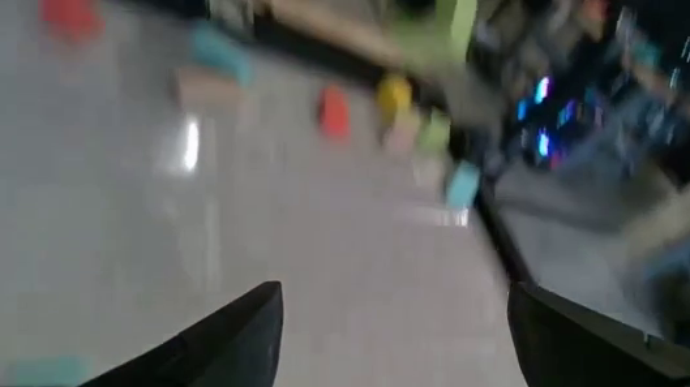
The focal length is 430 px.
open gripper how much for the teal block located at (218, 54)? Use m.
0.033
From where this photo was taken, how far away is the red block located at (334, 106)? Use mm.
471
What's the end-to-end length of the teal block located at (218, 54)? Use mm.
68
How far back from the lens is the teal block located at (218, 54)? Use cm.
41.1
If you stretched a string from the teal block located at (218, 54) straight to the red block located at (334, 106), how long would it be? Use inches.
5.1
